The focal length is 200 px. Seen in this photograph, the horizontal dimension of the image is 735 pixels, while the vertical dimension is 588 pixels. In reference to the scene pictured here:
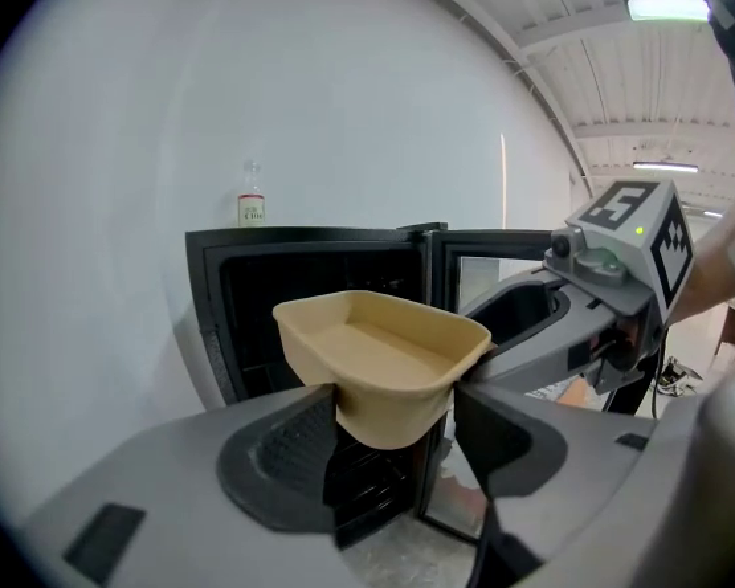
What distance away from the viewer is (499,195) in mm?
1039

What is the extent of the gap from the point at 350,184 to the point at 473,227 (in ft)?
2.364

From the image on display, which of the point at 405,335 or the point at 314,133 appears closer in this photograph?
the point at 405,335

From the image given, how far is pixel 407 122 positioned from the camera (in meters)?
0.655

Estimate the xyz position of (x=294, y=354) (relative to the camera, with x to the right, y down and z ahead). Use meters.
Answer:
(-0.046, 0.037, 0.121)

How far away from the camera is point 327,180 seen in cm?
59.0

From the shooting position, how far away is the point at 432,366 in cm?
12.7

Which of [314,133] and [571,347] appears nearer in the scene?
[571,347]

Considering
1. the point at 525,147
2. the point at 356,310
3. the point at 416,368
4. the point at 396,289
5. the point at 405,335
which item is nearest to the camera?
the point at 416,368

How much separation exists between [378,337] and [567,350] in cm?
12.7

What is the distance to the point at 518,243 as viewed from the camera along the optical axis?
0.749ft

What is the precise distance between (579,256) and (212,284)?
1.150ft

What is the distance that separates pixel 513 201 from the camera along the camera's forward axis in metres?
1.132

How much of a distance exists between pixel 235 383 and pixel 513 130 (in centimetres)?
204.1

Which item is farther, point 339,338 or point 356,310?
point 356,310

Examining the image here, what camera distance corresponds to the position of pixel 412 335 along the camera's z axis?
14.8 cm

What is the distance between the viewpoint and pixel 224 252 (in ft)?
0.686

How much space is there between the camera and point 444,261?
0.320 metres

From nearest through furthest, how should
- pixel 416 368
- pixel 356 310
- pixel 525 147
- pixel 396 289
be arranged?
1. pixel 416 368
2. pixel 356 310
3. pixel 396 289
4. pixel 525 147

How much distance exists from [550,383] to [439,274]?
0.265 metres

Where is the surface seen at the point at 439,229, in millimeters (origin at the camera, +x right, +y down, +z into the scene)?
(123, -113, 323)

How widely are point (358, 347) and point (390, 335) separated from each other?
1.09 inches

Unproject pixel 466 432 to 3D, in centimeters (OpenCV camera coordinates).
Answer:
(4.1, 6.1, 7.0)
